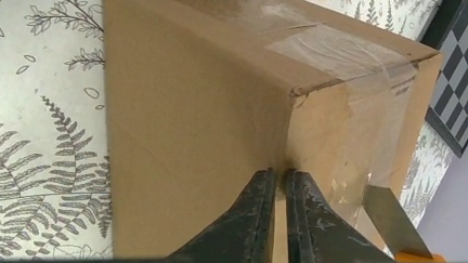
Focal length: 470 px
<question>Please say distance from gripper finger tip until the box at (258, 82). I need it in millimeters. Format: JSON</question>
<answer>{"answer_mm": 31}</answer>
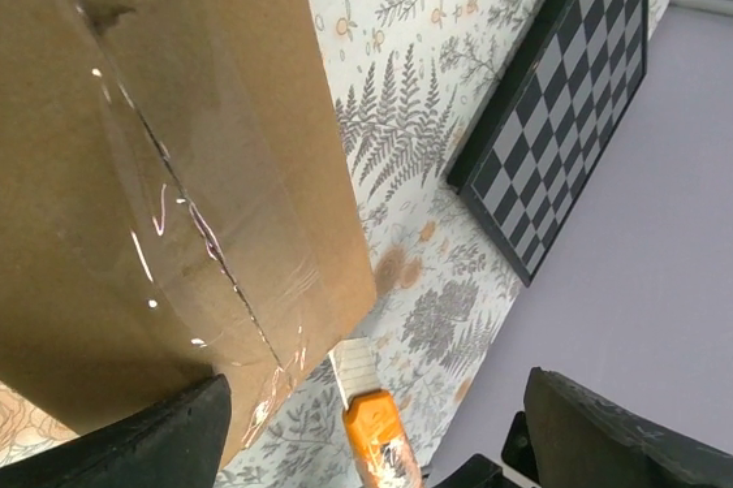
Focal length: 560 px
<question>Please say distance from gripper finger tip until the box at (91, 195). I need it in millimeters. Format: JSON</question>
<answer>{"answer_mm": 81}</answer>
